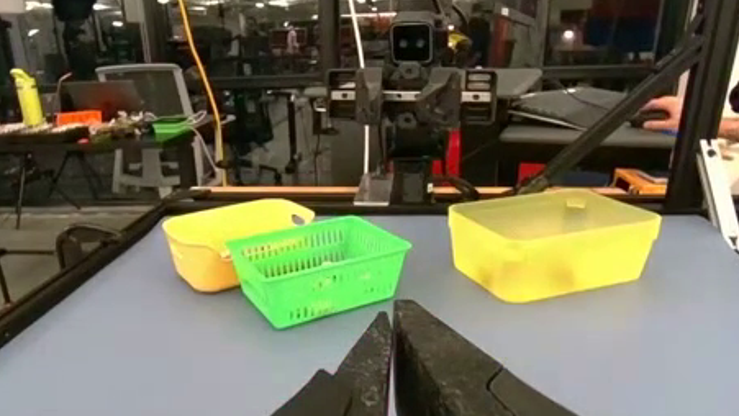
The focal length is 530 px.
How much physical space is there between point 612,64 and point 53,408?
3163 millimetres

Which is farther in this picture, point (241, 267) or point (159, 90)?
point (159, 90)

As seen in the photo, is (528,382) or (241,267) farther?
(241,267)

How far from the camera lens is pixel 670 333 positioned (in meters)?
0.443

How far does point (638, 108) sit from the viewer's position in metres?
0.711

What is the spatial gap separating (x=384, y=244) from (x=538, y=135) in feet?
2.135

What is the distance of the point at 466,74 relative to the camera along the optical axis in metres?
0.569

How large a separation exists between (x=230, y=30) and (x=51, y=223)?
4.789ft

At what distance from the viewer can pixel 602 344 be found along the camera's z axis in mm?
424

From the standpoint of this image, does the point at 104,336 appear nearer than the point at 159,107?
Yes

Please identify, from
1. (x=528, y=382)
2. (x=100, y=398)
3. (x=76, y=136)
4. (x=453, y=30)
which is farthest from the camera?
(x=76, y=136)

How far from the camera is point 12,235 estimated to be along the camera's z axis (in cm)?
265.0

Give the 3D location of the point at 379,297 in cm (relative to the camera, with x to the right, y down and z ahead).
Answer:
(0.8, 8.5, 50.5)

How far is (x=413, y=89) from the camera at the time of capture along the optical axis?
1.904 feet

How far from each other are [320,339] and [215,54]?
2.799 metres

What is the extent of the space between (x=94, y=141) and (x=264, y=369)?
1.892 metres

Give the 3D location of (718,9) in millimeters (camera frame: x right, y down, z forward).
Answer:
(405, -232, 662)

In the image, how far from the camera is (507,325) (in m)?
0.448

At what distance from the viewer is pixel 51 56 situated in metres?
2.723

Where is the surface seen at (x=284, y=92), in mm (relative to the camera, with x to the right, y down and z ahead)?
(-487, -648, 2996)

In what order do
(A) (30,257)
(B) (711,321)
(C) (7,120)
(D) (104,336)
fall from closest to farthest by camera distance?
(D) (104,336), (B) (711,321), (C) (7,120), (A) (30,257)

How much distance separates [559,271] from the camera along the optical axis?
0.518 metres

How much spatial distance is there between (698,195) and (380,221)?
1.370 ft
